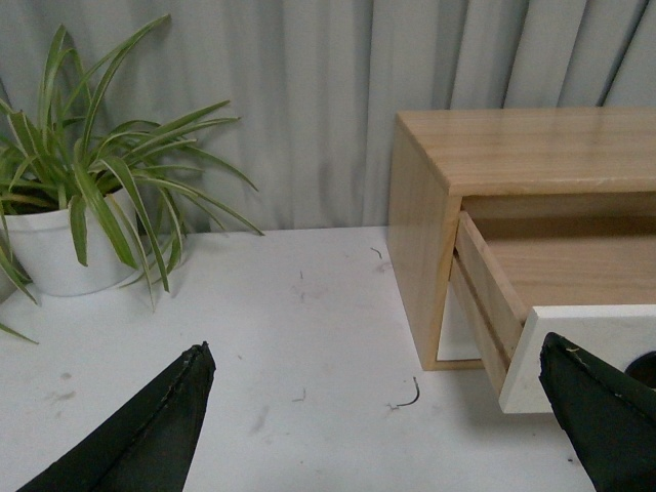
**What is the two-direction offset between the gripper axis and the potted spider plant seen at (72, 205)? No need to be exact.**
Move 0.28 metres to the left and 0.10 metres down.

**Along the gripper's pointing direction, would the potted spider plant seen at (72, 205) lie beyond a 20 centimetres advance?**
yes

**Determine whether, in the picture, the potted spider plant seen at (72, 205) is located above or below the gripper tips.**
In the picture, the potted spider plant seen at (72, 205) is above the gripper tips.

